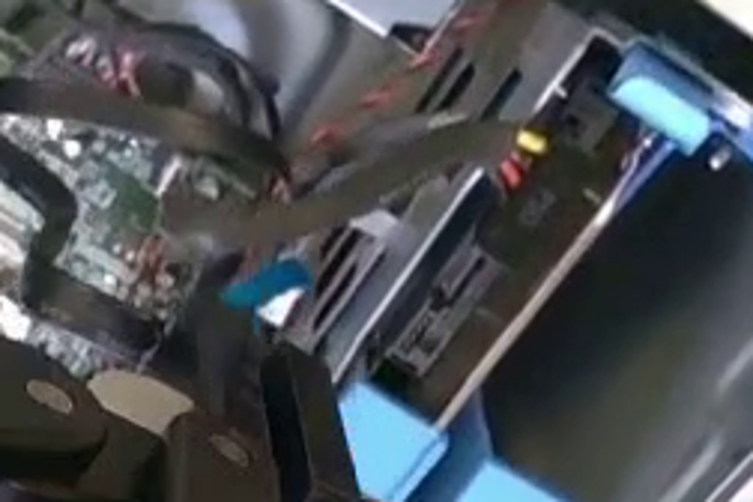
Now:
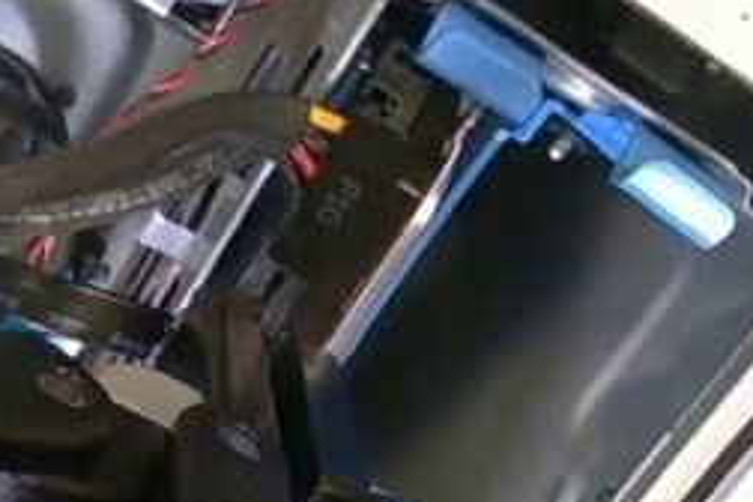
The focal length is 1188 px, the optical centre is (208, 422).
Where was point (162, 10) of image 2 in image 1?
[383, 31]
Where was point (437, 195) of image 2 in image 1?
[615, 201]
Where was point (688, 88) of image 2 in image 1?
out of view
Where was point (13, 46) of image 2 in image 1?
[229, 43]
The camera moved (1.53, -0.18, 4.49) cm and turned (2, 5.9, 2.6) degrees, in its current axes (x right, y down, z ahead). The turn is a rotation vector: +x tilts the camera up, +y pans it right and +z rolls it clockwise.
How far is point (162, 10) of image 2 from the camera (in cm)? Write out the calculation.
Same point in image 1: (383, 31)
Lens distortion: small
Corrected for the turn = (383, 31) rotated by (-2, -5.9, -2.6) degrees = (242, 75)
Parallax in x = 242 - 162 = 80 px
Pixels from centre = 242 - 208 = 34 px
Depth = (focal length * move right - pixels from centre * move ahead) / parallax = (1188 * 1.53 - 34 * 4.49) / 80 = (1817.64 - 152.66) / 80 = 1664.98 / 80 = 20.8 cm
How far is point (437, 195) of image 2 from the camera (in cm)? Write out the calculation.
Same point in image 1: (615, 201)
Lens distortion: small
Corrected for the turn = (615, 201) rotated by (-2, -5.9, -2.6) degrees = (472, 234)
Parallax in y = 234 - 195 = 39 px
Pixels from centre = 234 - 422 = -188 px
Depth = (focal length * move down - pixels from centre * move ahead) / parallax = (1188 * (-0.18) - (-188) * 4.49) / 39 = (-213.84 - (-844.12)) / 39 = 630.28 / 39 = 16.2 cm
